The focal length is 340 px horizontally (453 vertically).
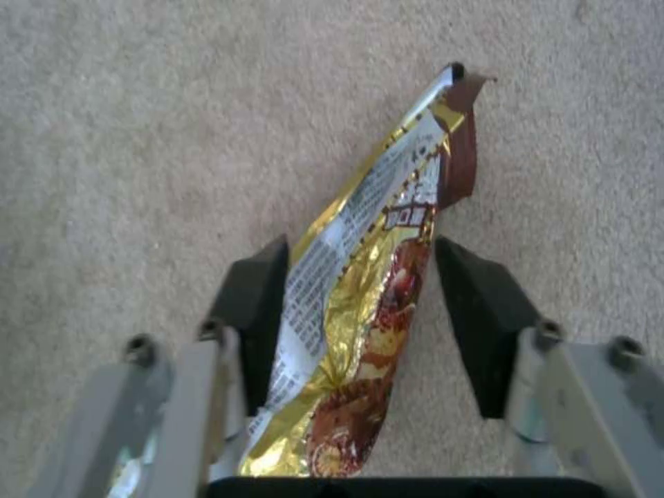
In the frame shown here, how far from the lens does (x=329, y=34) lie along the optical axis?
18.8 cm

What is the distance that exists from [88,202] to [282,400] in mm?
133

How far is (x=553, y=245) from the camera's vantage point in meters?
0.170

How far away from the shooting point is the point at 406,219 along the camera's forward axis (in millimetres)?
146

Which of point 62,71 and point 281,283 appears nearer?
point 281,283

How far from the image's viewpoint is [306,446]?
0.449 feet

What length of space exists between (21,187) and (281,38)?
0.505ft

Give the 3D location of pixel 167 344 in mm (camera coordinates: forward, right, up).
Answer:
(172, -85, -38)

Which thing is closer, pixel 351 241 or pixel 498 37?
pixel 351 241

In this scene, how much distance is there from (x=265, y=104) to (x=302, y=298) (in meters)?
0.085

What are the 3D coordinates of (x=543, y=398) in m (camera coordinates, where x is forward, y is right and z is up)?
(0.077, 0.048, -0.026)

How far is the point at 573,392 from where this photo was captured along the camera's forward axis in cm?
6.9

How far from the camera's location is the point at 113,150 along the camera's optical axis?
18.4 centimetres

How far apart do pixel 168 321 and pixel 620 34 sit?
26.7cm

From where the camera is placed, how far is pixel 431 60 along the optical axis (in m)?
0.184

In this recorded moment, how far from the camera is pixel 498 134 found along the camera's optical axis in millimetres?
178

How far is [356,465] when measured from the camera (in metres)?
0.127

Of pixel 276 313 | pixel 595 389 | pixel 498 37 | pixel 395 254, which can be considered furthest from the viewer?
pixel 498 37

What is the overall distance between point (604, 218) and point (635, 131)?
41 mm

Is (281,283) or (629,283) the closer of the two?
(281,283)

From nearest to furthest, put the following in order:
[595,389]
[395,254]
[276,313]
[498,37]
1. [595,389]
2. [276,313]
3. [395,254]
4. [498,37]

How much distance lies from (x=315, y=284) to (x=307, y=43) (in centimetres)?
10.4

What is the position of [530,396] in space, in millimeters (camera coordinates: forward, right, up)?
(80, 47, -27)
